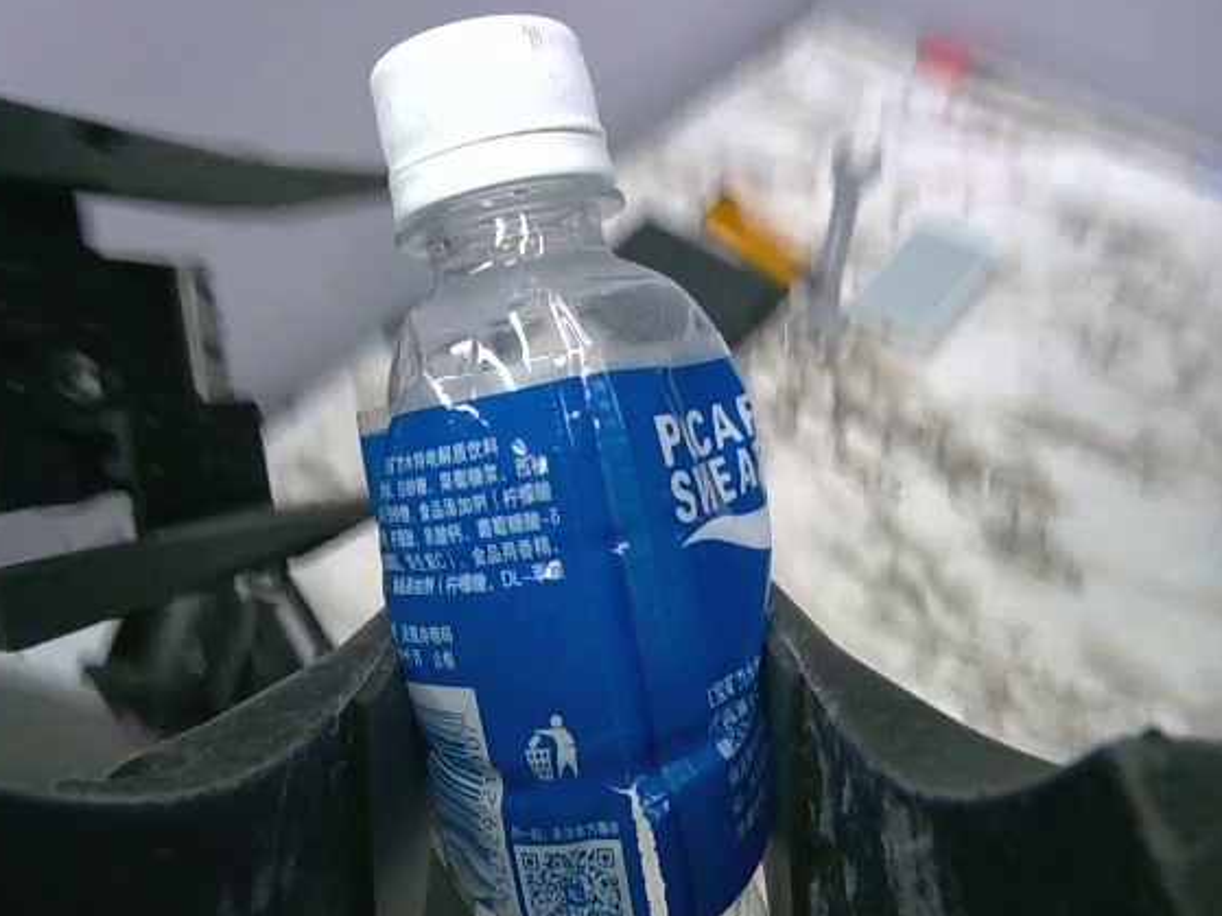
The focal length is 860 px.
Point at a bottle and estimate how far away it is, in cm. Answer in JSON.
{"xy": [565, 479], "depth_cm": 9.5}
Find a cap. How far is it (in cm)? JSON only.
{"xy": [484, 99], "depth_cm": 10.7}
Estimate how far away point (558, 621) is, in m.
0.095
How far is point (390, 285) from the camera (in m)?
0.777
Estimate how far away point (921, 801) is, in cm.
5.4
